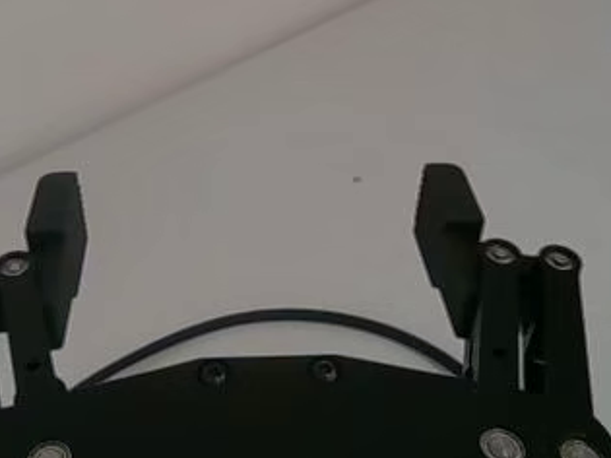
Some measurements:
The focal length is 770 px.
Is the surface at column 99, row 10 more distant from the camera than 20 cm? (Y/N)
Y.

